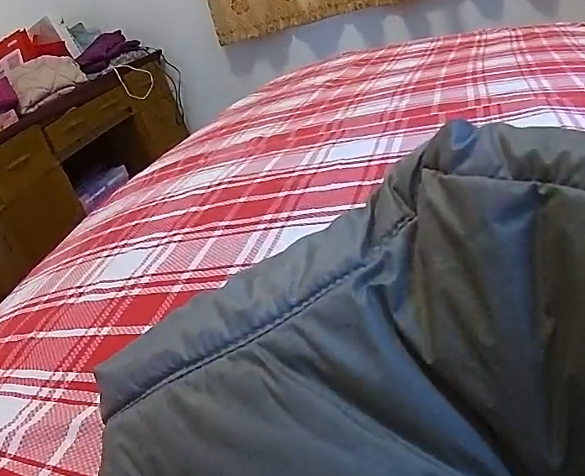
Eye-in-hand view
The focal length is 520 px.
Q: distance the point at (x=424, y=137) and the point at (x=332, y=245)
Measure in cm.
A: 35.8 cm
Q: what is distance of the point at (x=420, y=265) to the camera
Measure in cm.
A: 9.2 cm
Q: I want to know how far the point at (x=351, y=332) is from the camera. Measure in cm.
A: 9.3 cm
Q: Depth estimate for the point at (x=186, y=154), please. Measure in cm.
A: 68.8 cm
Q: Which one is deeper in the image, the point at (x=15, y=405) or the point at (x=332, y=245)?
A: The point at (x=15, y=405)
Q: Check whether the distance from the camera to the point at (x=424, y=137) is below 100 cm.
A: Yes
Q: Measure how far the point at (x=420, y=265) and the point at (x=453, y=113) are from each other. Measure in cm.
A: 42.0 cm
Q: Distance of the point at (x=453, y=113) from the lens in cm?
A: 47.1 cm
